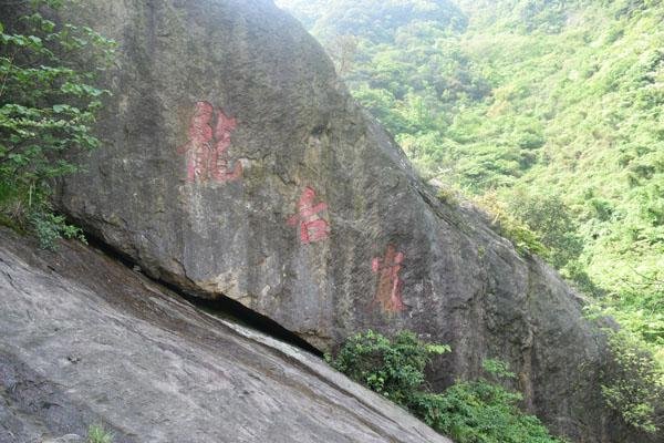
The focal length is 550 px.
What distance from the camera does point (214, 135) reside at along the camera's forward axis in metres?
6.61

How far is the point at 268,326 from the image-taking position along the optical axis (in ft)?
23.0

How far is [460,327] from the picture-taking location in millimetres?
8422

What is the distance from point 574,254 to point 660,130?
8172 mm

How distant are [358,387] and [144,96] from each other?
4.17 m

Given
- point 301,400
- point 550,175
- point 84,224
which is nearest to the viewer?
point 301,400

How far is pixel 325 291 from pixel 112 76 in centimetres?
368

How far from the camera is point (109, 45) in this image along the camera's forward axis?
5098mm

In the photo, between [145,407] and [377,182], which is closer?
[145,407]

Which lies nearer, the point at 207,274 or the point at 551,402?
the point at 207,274

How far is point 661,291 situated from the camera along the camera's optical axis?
700 centimetres

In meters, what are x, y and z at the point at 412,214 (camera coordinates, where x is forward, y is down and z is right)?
(8.00, -0.10, 1.17)

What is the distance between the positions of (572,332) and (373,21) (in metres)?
47.0

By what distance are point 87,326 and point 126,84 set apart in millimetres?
3389

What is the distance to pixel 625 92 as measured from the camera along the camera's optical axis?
27.3 m

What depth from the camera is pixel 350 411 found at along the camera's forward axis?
5.18m

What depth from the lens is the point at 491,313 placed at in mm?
9398

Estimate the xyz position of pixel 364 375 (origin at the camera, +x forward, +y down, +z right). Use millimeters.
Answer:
(7191, 2020, 427)

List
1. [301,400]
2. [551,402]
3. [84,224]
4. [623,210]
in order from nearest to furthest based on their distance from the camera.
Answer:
[301,400]
[84,224]
[551,402]
[623,210]

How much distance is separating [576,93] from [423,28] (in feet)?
76.3

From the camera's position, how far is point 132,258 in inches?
235

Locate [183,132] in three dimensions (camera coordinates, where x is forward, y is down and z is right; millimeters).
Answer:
(6410, -1039, -1736)

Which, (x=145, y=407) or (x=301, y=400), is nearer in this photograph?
(x=145, y=407)
